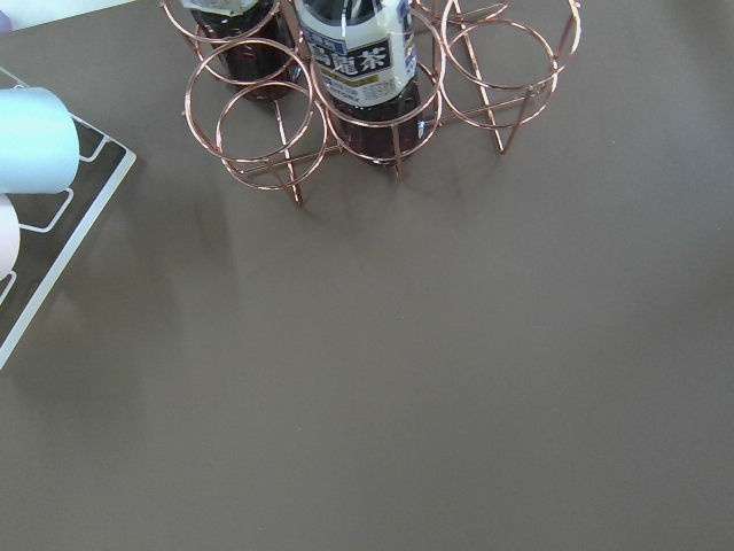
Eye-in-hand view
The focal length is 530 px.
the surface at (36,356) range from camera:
46 centimeters
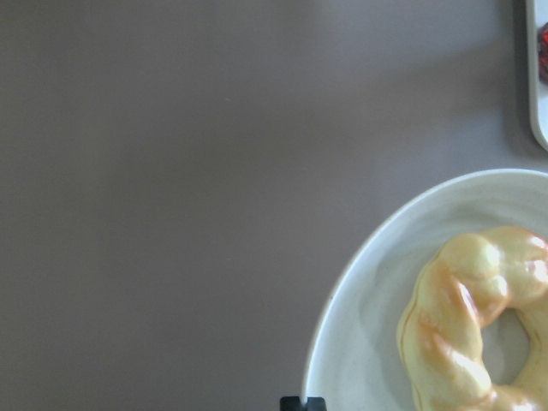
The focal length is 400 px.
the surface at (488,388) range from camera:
17 centimeters
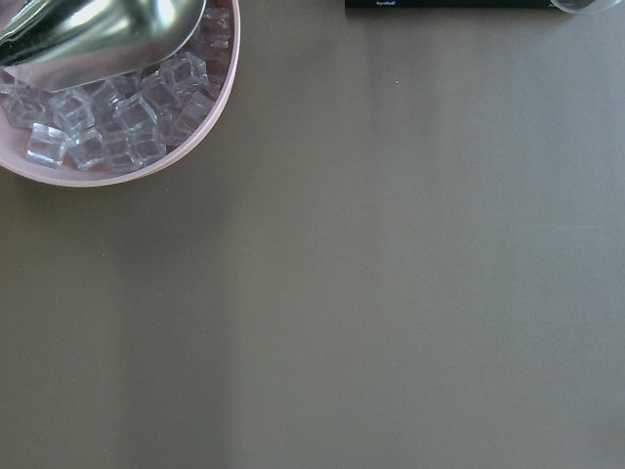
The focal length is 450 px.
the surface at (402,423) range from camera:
38 centimeters
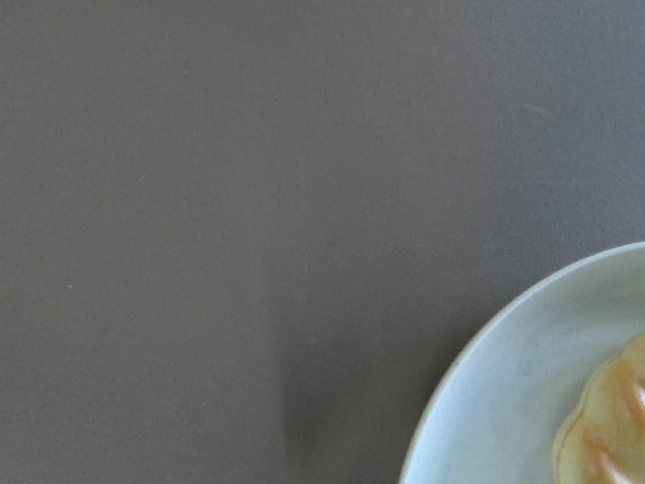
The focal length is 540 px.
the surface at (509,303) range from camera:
20 centimeters
